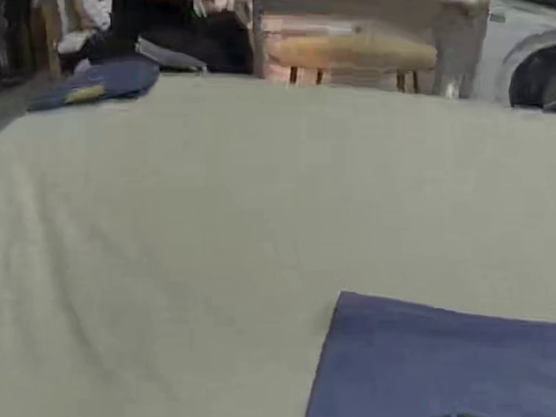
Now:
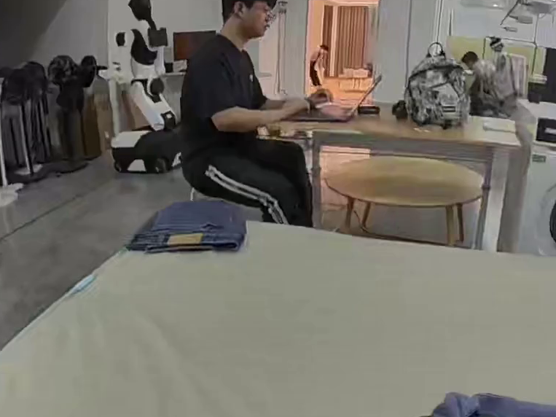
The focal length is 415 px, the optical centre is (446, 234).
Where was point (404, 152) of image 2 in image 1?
[353, 16]
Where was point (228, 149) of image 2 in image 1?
[165, 25]
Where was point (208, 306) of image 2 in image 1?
[92, 149]
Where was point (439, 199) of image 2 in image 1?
[390, 65]
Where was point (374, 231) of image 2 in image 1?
hidden
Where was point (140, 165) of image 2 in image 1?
[87, 69]
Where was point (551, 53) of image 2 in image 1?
out of view
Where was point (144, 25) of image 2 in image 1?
out of view
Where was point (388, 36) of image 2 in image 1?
out of view
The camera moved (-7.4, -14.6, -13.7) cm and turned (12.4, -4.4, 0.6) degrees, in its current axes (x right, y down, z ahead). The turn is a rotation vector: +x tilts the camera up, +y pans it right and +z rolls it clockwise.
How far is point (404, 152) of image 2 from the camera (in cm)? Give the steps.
Same point in image 1: (353, 16)
Lens distortion: too large to triangulate
Depth ≈ 160.4 cm
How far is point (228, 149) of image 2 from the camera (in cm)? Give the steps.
Same point in image 1: (165, 25)
Lens distortion: too large to triangulate
Depth ≈ 146.6 cm
